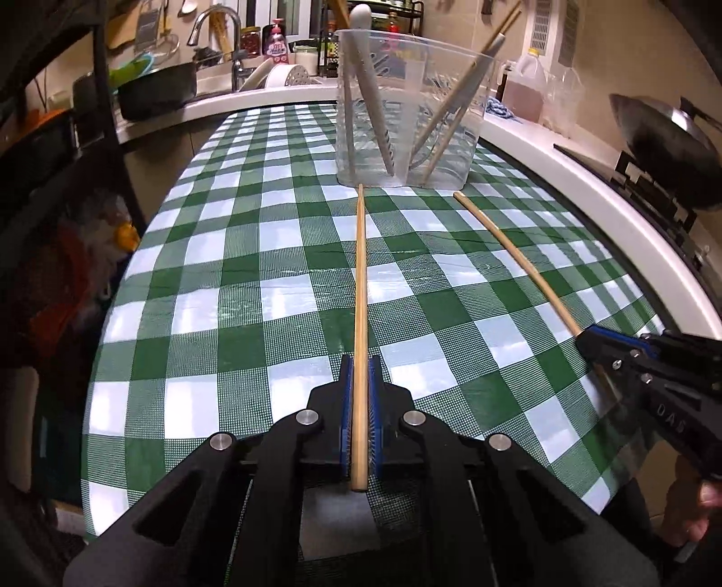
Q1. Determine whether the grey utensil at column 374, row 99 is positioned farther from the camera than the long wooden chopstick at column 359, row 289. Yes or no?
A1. yes

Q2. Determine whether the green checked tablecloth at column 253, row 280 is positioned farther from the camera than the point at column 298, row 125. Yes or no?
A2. no

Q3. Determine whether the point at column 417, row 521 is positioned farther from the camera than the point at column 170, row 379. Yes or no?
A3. no

